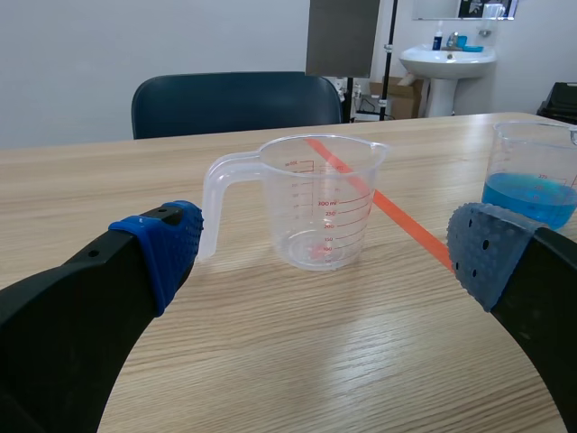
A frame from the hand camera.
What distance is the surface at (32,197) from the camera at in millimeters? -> 391
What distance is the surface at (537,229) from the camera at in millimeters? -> 82
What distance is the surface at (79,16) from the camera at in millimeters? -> 797
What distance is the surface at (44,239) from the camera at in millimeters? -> 316
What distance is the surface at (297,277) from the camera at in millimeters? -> 272
